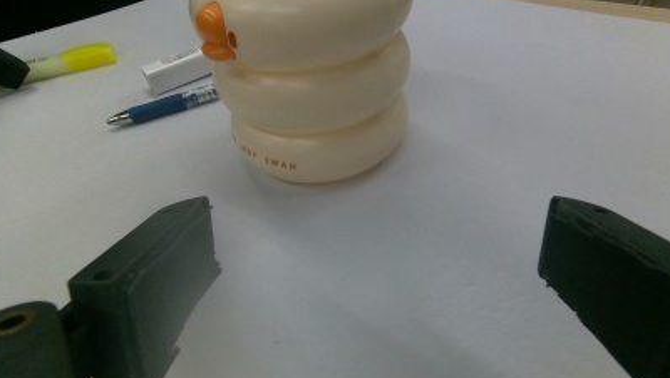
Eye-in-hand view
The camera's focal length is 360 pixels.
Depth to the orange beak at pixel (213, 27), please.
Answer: 5.5 inches
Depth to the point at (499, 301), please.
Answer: 5.5 inches
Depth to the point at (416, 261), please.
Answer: 6.2 inches
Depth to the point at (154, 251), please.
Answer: 2.7 inches
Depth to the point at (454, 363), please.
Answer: 4.9 inches
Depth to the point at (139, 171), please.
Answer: 8.7 inches
